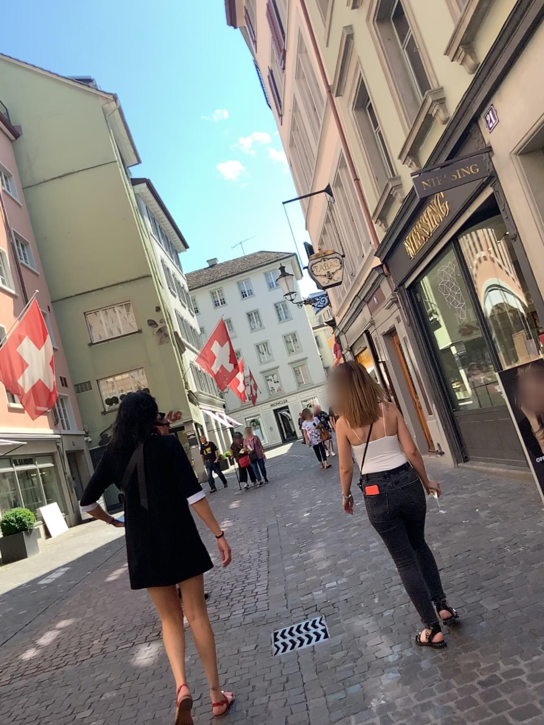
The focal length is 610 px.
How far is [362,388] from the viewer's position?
3355mm

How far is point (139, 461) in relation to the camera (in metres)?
3.12

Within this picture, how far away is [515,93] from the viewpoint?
4.55 m

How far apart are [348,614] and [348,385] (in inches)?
65.1

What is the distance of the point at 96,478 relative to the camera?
313 centimetres

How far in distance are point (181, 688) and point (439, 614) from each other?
137cm

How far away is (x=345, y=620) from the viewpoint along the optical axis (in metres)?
3.89

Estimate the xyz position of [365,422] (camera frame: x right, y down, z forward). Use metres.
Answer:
(0.51, 0.34, 3.34)

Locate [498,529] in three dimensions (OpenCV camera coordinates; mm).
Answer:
(1771, 1328, 4750)

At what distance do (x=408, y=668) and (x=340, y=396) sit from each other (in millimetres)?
1409

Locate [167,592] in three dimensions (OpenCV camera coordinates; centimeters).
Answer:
(-54, 118, 309)

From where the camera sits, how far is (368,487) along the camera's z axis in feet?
10.5

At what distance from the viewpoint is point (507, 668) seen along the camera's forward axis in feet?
8.79

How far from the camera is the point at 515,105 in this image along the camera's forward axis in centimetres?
454

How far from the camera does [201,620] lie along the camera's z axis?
3.15m
